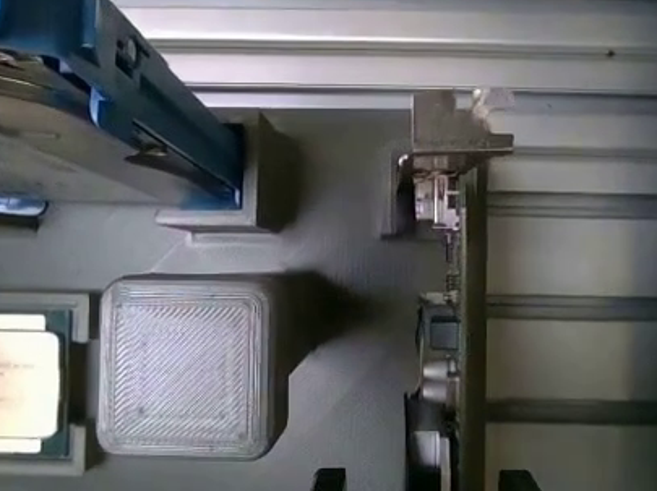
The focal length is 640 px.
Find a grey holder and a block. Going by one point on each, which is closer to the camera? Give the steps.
Grey holder: at (341, 331), depth ≈ 24.0 cm
Block: at (187, 363), depth ≈ 9.9 cm
Depths: 9.9 < 24.0
Closer to the camera: block
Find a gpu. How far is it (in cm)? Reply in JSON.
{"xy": [450, 331], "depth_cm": 16.7}
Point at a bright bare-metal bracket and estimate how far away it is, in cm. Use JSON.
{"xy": [450, 141], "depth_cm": 11.9}
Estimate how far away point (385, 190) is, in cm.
20.4
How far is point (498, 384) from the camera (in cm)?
24.4
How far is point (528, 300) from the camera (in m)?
0.246
